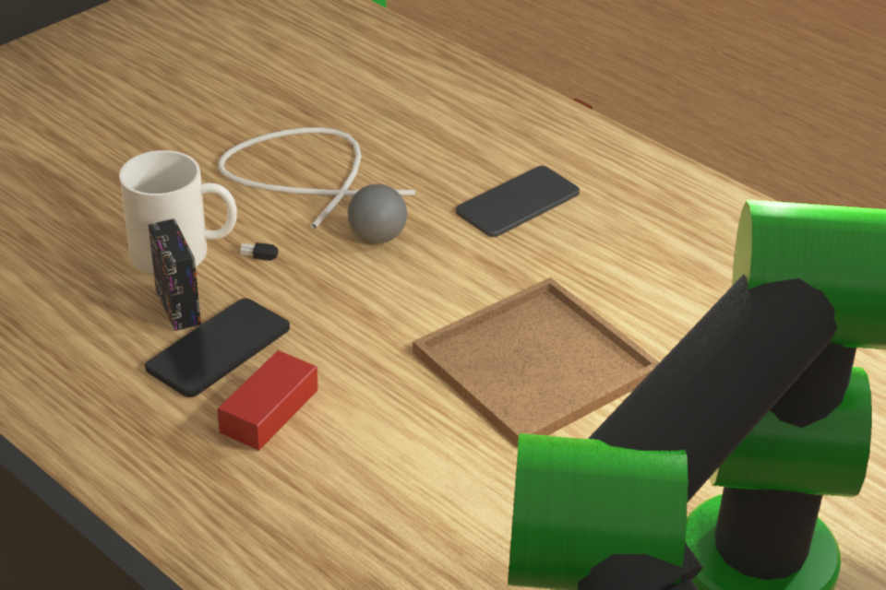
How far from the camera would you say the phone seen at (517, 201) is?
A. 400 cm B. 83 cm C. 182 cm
C. 182 cm

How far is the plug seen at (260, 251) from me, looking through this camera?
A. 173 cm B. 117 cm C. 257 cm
A. 173 cm

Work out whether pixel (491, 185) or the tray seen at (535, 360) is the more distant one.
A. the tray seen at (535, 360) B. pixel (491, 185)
B. pixel (491, 185)

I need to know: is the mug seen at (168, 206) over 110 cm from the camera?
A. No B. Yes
B. Yes

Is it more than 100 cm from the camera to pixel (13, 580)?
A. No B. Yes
B. Yes

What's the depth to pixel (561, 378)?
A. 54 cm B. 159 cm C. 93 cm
B. 159 cm

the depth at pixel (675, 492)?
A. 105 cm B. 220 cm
A. 105 cm

